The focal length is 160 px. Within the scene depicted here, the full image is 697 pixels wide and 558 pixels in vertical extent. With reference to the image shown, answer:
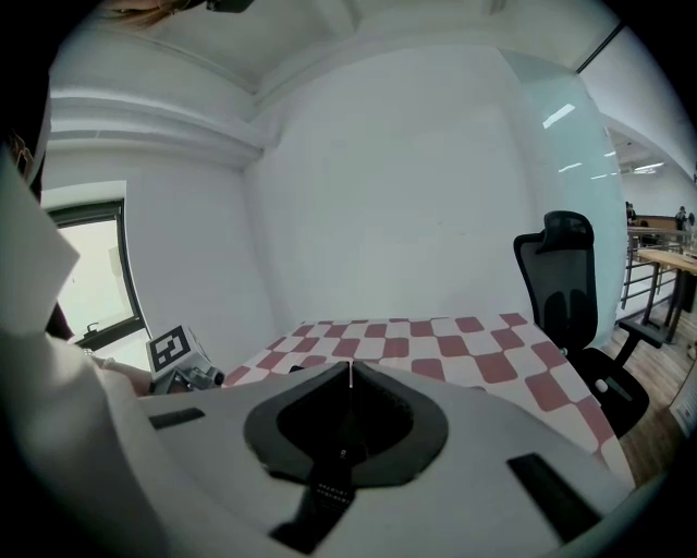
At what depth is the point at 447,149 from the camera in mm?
720

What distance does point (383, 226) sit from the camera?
98.4 cm

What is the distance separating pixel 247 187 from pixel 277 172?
410 millimetres

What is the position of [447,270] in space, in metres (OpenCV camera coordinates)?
(0.581, -0.053, 0.918)

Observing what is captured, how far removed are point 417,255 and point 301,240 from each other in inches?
33.66

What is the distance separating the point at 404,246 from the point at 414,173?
0.442 metres

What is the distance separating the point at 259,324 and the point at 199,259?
79.9 centimetres

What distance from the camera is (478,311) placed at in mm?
897

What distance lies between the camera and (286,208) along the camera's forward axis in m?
1.200

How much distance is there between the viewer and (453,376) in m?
0.260

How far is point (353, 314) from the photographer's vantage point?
124.9cm

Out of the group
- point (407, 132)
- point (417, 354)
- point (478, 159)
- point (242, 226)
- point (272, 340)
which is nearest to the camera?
point (417, 354)

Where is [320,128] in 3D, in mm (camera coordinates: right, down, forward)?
(-219, -1085, 925)

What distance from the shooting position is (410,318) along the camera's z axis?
0.518 metres

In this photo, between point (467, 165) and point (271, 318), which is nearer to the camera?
point (467, 165)

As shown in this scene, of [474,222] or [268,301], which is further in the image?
[268,301]

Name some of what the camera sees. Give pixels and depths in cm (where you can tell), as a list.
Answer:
- checked cloth [437,347]: 35.7 cm
- black office chair [569,294]

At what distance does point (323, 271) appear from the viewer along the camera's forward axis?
123.9cm
